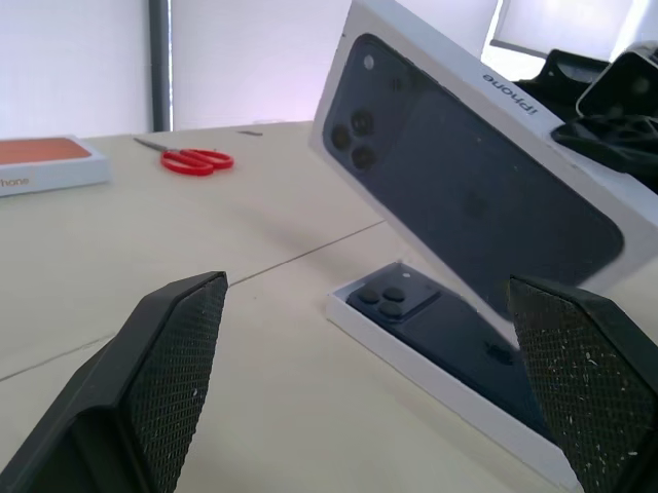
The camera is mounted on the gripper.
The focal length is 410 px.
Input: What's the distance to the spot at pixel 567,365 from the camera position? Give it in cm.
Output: 7.6 cm.
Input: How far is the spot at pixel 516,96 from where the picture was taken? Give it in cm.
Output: 18.9 cm.
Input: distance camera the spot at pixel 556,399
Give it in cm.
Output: 8.0 cm.
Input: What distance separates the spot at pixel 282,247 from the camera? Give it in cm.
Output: 39.0 cm.
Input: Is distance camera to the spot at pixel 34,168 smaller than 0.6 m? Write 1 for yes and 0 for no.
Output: 1
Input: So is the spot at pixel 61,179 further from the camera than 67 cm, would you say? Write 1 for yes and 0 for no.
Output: 0
